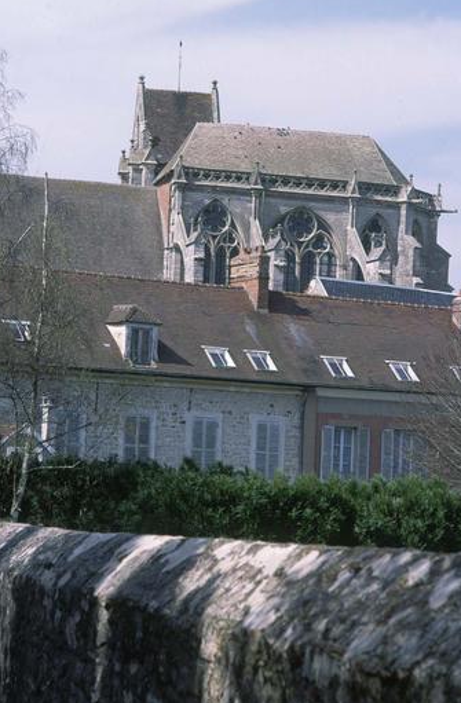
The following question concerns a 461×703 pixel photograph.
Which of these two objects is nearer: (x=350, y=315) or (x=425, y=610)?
(x=425, y=610)

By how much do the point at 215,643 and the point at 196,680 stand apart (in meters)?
0.21

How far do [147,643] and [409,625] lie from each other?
1.80 meters

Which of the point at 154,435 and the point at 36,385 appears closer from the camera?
the point at 36,385

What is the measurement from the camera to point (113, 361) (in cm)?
4826

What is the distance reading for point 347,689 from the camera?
4321mm

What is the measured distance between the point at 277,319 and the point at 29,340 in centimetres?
1473

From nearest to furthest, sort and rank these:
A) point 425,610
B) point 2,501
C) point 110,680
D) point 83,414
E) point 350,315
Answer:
point 425,610 < point 110,680 < point 2,501 < point 83,414 < point 350,315

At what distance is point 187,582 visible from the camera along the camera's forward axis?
569 cm

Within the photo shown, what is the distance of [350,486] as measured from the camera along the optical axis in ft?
130

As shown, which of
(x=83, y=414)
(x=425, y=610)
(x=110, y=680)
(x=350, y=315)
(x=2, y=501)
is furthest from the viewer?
(x=350, y=315)

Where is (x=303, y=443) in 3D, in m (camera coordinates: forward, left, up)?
(50.21, -2.09, -2.64)

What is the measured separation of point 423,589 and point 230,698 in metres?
1.04

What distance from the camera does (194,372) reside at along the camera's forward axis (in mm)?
49407

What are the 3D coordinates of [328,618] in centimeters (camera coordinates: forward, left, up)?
(456, -25, -69)

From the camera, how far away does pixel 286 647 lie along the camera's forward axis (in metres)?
4.67

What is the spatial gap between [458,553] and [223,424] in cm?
4527

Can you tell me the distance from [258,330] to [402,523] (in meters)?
15.3

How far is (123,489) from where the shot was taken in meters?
38.5

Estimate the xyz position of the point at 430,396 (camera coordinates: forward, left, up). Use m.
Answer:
(50.25, -5.71, -1.30)

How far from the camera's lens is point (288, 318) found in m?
54.9

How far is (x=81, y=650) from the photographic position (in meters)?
6.53

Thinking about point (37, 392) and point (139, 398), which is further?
point (139, 398)
